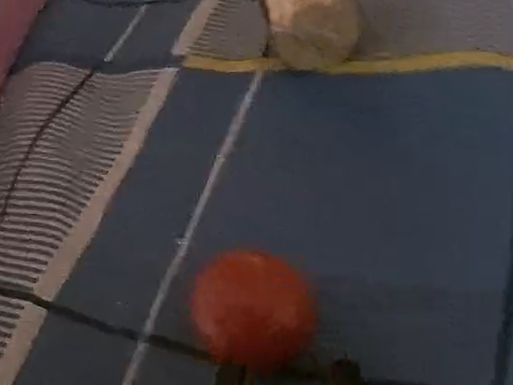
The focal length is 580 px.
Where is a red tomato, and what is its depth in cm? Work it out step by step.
Pixel: (250, 304)
Endpoints: (192, 294), (315, 325)
Span in the image = √((315 - 192)² + (325 - 294)²) = 127 px
Real span ≈ 3.0 cm
Depth = focal length · real span / span in the image = 580 · 3.0 / 127 = 13.7 cm
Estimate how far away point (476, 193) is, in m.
0.152
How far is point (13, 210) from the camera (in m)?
0.193
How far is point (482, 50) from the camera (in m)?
0.180
